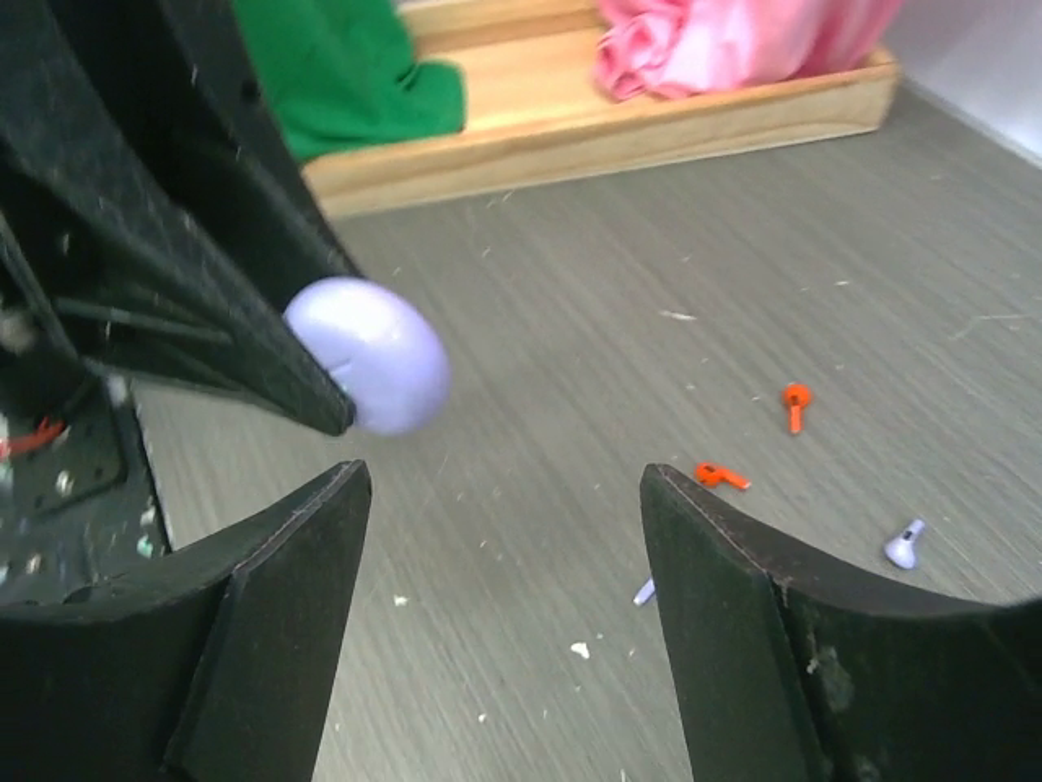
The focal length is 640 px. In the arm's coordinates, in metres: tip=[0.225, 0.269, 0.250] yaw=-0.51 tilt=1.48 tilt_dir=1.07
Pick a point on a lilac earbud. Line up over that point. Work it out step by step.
Lilac earbud: pixel (378, 349)
Going straight down, the gripper lands at: (539, 682)
Gap right in the image: about -0.031 m
Gap up in the image: about 0.031 m
Image right, in the arm's axes = (cos(yaw), sin(yaw)) = (cos(-0.51), sin(-0.51)) = (0.873, -0.488)
Image up, in the arm's axes = (-sin(yaw), cos(yaw)) = (0.488, 0.873)
Move = gap right * image right + gap up * image up = -0.031 * (0.873, -0.488) + 0.031 * (0.488, 0.873) = (-0.012, 0.042) m
Target = tip + move = (0.225, 0.269) + (-0.012, 0.042) = (0.213, 0.311) m
Distance to move = sqrt((-0.012)^2 + 0.042^2) = 0.044 m
Lined up to begin with (within 0.02 m)? 0.044 >= 0.02, so no
